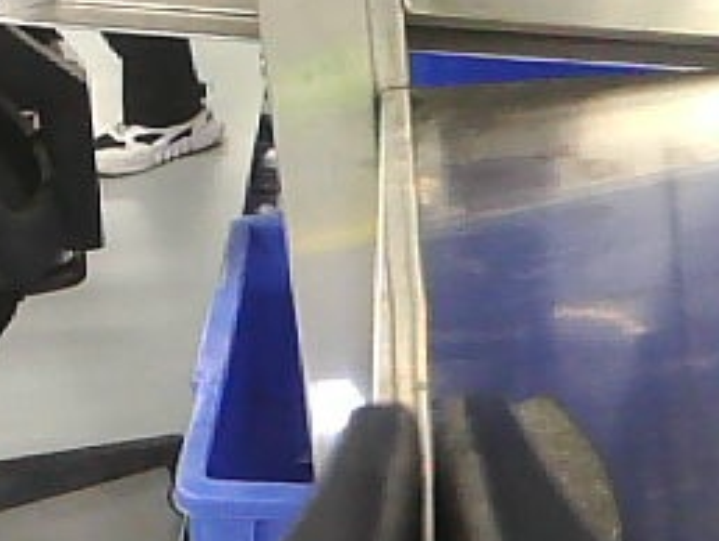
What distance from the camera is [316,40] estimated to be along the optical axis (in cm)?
59.6

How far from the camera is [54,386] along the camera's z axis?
1.887 metres

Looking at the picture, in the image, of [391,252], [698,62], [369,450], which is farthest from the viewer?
[698,62]

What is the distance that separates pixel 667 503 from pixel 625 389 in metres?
0.050

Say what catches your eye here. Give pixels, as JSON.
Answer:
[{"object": "blue bin", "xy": [246, 408]}]

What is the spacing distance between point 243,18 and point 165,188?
1739mm

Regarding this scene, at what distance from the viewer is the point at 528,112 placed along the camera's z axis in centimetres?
57.4

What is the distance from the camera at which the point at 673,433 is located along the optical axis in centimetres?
37.5

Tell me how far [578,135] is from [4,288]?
687mm

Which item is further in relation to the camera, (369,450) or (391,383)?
(391,383)

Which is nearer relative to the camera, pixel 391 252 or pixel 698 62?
pixel 391 252

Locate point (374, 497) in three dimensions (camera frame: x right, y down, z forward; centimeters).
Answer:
(0.1, 1.6, 10.1)

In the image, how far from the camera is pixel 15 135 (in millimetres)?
1175

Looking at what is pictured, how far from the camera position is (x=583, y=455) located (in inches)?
14.11

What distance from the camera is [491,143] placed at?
55.0 cm

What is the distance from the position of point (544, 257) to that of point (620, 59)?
0.181 meters

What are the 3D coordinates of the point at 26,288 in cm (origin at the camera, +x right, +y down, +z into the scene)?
(-27.1, 1.4, 115.6)

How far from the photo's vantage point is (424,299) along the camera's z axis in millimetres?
447
